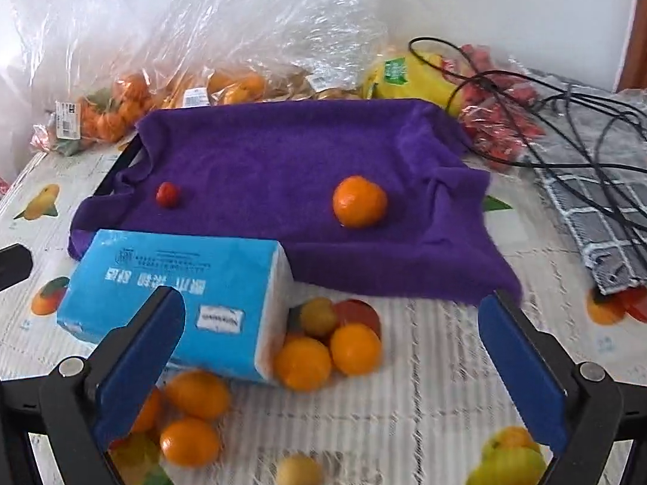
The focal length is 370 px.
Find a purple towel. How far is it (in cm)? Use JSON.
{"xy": [259, 168], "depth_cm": 37.6}
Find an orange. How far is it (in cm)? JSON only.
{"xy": [359, 204], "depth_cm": 28.8}
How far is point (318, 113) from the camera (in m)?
0.410
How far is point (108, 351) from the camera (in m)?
0.070
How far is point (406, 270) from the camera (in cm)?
24.9
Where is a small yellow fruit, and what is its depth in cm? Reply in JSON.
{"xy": [299, 473], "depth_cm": 15.7}
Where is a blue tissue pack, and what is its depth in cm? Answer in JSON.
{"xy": [236, 284], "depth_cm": 20.8}
